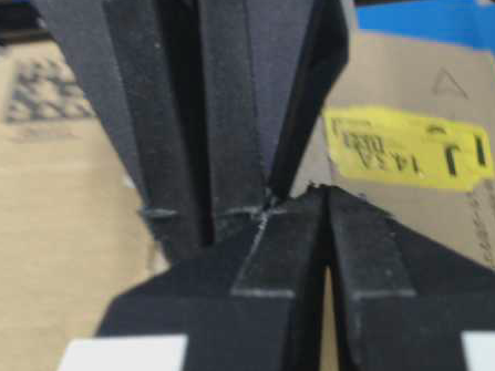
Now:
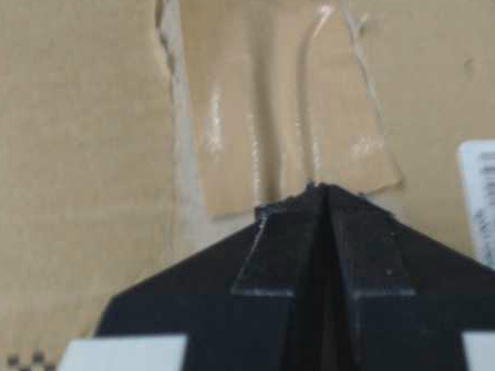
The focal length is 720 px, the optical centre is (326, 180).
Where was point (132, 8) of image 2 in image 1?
[128, 243]
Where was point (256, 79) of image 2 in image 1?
hidden
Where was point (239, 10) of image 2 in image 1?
hidden
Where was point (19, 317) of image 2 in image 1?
out of view
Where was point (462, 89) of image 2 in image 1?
hidden
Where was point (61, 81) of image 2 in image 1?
[49, 323]
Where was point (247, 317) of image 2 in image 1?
on the gripper
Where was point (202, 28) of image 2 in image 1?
hidden
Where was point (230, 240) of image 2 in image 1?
on the gripper
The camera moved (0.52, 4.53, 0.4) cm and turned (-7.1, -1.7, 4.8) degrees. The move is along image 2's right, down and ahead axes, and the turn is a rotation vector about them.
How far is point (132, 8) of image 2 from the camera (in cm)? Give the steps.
Same point in image 1: (128, 243)
Lens distortion: small
Corrected for the turn = (128, 243) rotated by (7.1, 1.7, -4.8) degrees = (154, 169)
Shift in y = 169 − 8 = 161 px
Pixels from centre = 169 − 180 = -11 px
Depth = (focal length × move down − pixels from centre × move ahead) / shift = (720 × 4.53 − (-11) × 0.4) / 161 = (3261.6 − (-4.4)) / 161 = 3266 / 161 = 20.3 cm
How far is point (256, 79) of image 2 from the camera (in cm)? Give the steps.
Same point in image 1: hidden, so can't triangulate
Depth by eye ≈ 18.7 cm
